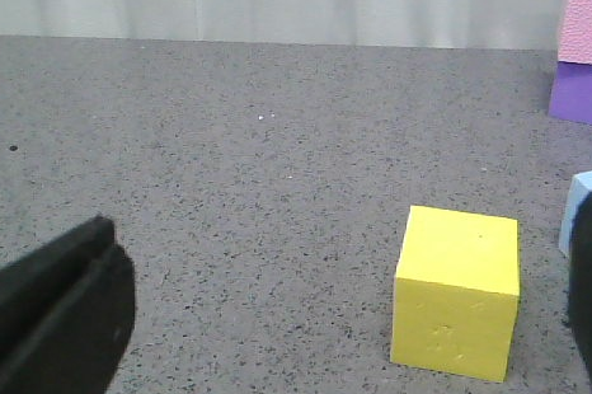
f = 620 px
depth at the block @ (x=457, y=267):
31.1 cm
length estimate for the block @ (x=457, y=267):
8.3 cm
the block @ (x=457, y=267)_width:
5.9 cm
